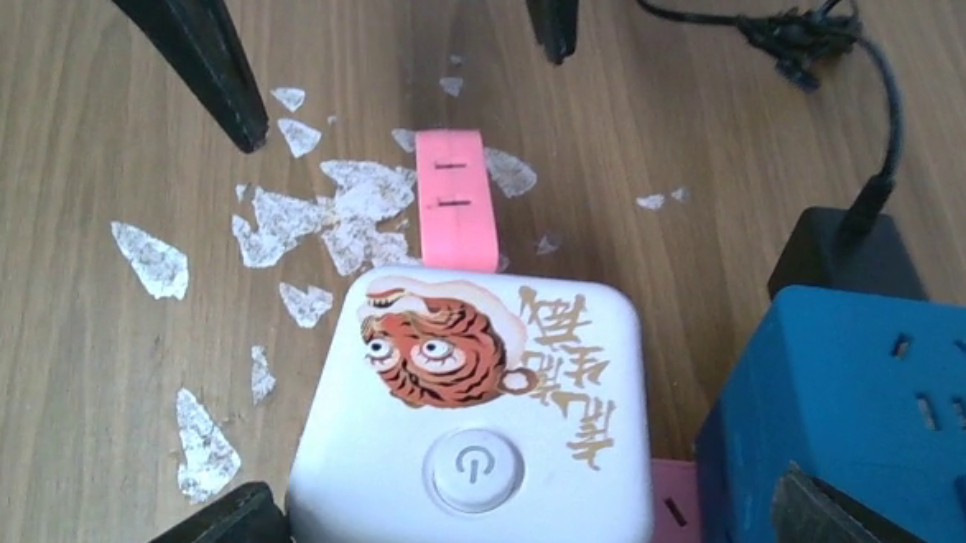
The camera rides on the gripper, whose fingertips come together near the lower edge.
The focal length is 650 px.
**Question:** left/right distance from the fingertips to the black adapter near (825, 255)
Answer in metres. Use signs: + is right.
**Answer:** 0.075

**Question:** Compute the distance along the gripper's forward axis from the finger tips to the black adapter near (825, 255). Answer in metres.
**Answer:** 0.080

